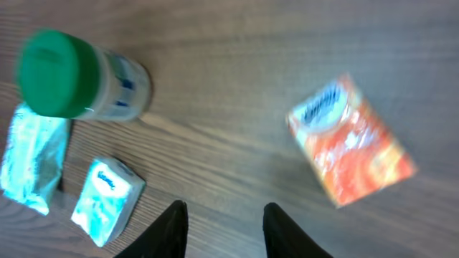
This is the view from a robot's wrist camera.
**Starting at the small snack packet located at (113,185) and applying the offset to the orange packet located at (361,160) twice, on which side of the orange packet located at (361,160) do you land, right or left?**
right

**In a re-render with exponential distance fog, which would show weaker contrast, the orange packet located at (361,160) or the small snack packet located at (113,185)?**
the small snack packet

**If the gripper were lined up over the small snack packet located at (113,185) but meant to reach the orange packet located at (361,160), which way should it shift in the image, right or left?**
right

